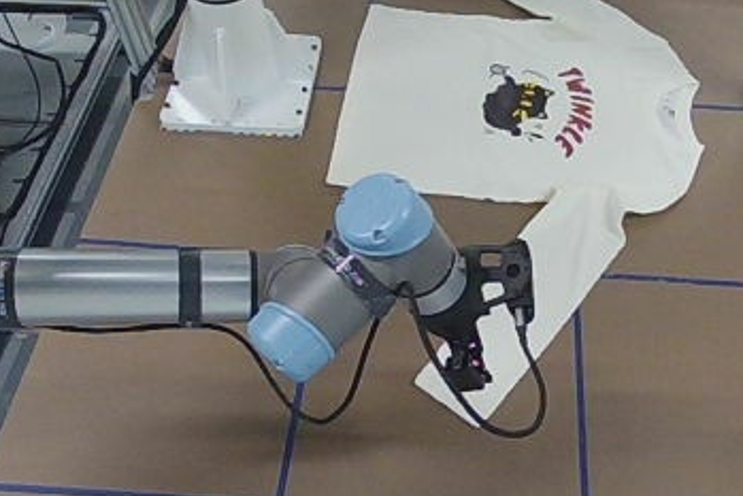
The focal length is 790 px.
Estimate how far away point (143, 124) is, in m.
1.427
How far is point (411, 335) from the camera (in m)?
1.171
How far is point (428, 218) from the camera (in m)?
0.677
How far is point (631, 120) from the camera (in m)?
1.435
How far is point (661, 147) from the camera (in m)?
1.394
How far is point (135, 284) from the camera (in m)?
0.746
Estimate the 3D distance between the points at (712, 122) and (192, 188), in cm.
93.8
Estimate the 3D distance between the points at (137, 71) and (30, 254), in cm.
80.2
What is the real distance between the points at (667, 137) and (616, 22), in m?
0.334
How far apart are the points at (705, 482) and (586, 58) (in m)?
0.863
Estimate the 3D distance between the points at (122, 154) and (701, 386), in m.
1.029
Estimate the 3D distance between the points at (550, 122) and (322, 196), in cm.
43.7
